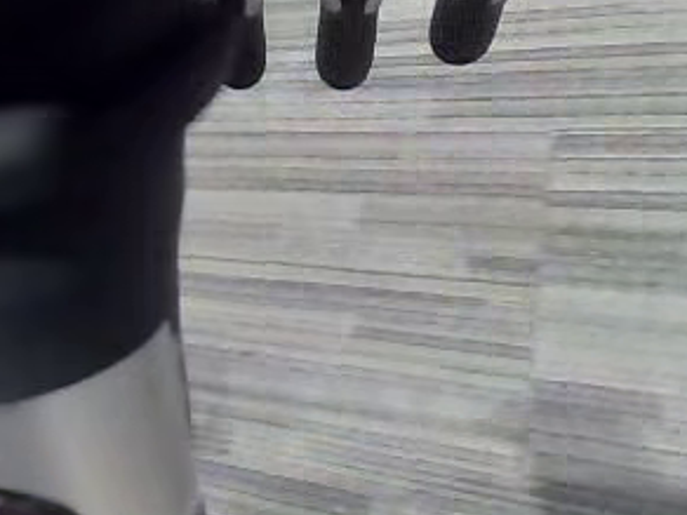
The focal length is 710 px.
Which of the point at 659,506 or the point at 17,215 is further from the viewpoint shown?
the point at 659,506

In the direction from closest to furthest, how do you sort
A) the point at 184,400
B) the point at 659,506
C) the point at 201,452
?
1. the point at 184,400
2. the point at 659,506
3. the point at 201,452

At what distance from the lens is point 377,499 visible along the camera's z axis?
59.8 centimetres

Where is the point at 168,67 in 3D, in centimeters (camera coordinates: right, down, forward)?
(-1.5, -1.6, 5.9)

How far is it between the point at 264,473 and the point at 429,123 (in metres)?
0.352

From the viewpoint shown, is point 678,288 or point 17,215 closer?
point 17,215

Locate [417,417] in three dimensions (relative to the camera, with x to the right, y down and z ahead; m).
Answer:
(0.060, 0.133, 0.603)

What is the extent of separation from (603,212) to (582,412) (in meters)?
0.159

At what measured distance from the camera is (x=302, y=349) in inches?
25.61

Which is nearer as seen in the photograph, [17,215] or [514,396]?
[17,215]

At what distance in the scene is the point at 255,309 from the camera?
0.677m

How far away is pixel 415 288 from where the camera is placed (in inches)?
24.80

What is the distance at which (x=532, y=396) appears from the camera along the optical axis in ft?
1.902

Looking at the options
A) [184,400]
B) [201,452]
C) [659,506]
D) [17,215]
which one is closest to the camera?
[17,215]

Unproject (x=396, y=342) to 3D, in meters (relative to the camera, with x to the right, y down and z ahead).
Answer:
(0.045, 0.073, 0.625)

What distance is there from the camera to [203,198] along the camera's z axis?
0.726 metres

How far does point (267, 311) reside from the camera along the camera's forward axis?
672 millimetres

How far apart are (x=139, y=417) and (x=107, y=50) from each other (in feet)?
0.117

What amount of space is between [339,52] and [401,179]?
1.606 ft

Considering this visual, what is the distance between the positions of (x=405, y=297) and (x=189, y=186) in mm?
265

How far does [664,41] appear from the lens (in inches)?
24.13

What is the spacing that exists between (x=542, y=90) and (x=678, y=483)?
32.6 centimetres

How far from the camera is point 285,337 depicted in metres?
0.659
